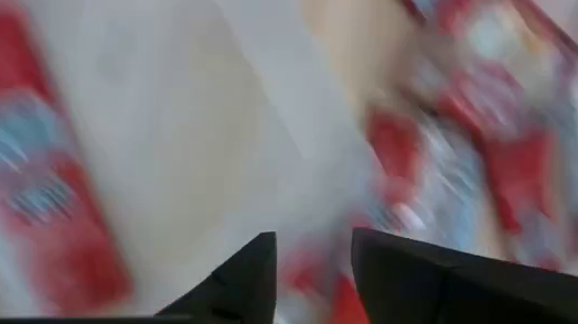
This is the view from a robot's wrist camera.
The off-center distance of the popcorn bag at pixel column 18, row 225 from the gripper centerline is 14.7 cm left.
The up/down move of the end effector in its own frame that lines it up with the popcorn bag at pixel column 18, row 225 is 2.7 cm down.
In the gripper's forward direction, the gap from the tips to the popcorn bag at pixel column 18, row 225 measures 6.9 cm.
